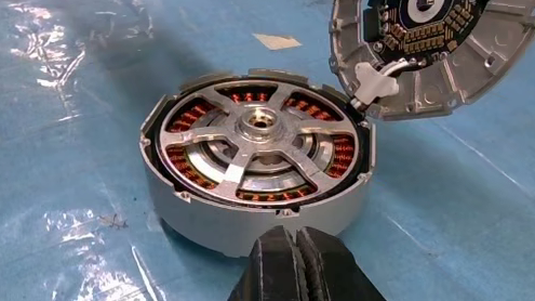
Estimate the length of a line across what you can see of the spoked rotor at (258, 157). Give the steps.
Physical size ≈ 9.1 cm
Opposite edges: (149, 184), (374, 130)
Apparent size = √((374 − 149)² + (184 − 130)²) = 231 px
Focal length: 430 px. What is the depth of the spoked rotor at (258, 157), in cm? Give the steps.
Distance = focal length × physical size ÷ apparent size = 430 × 9.1 ÷ 231 = 16.9 cm
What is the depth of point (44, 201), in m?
0.18
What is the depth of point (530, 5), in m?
0.12
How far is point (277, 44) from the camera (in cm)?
29.5
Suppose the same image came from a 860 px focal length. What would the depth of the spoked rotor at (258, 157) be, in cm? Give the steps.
Distance = focal length × physical size ÷ apparent size = 860 × 9.1 ÷ 231 = 33.9 cm
